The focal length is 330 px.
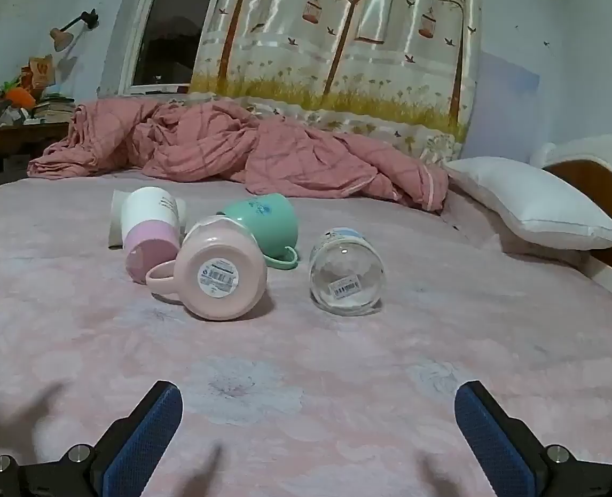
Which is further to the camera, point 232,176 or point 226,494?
point 232,176

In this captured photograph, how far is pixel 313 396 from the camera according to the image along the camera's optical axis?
19.6cm

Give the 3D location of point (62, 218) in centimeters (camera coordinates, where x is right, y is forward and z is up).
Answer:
(-45.4, 48.8, 7.2)

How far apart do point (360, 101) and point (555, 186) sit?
2.654 feet

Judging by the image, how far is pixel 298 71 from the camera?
123.1cm

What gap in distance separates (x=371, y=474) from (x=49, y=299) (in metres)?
0.312

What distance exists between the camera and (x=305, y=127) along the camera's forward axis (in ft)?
3.765

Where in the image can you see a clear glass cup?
[346, 269]

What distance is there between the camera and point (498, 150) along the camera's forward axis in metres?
1.233

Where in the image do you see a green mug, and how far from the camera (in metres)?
(265,224), 0.413 metres

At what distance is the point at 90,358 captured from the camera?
0.610 ft

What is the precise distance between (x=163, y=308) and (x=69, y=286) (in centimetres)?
11.8

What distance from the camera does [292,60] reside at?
120.8cm

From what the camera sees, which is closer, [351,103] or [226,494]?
[226,494]

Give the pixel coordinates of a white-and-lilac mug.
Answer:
(150, 232)

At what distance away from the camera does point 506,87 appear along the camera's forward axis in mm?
1151

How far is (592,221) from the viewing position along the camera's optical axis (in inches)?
25.17

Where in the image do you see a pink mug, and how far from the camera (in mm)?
(220,275), 266 mm

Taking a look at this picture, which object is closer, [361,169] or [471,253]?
[471,253]

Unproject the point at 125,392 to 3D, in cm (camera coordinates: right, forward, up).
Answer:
(-11.3, 16.7, -8.5)

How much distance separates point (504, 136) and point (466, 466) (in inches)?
57.93
